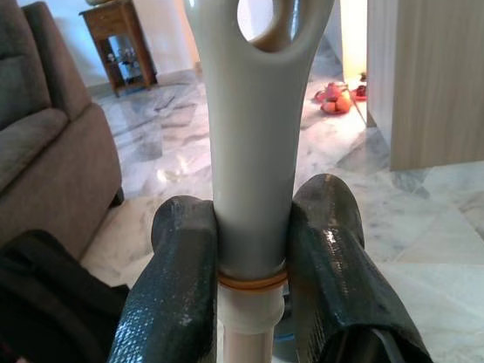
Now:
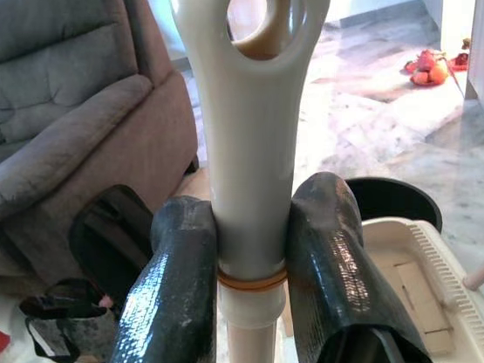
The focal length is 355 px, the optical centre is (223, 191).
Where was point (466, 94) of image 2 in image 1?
[367, 122]
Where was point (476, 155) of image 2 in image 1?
[380, 178]
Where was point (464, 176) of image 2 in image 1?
[372, 198]
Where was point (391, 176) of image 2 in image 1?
hidden
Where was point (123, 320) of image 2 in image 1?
on the gripper
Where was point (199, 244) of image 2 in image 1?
on the gripper
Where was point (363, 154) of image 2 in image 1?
hidden
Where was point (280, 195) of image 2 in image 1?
on the gripper
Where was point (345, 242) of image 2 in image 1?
on the gripper
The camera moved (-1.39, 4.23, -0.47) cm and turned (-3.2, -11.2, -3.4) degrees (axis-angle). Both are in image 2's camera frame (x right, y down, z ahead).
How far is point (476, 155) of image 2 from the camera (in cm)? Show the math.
Match in image 1: (380, 178)
Lens distortion: small
Corrected for the turn = (380, 178) rotated by (3.2, 11.2, 3.4) degrees = (474, 168)
Disparity in y = 168 - 155 = 13 px
Pixels from centre = 168 - 191 = -23 px
Depth = (focal length * move down - pixels from centre * move ahead) / disparity = (355 * 4.23 - (-23) * (-0.47)) / 13 = (1501.65 - 10.81) / 13 = 1490.84 / 13 = 114.7 cm
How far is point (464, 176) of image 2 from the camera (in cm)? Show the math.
Match in image 1: (372, 198)
Lens distortion: small
Corrected for the turn = (372, 198) rotated by (3.2, 11.2, 3.4) degrees = (462, 190)
Disparity in y = 190 - 176 = 14 px
Pixels from centre = 190 - 191 = -1 px
Depth = (focal length * move down - pixels from centre * move ahead) / disparity = (355 * 4.23 - (-1) * (-0.47)) / 14 = (1501.65 - 0.47) / 14 = 1501.18 / 14 = 107.2 cm
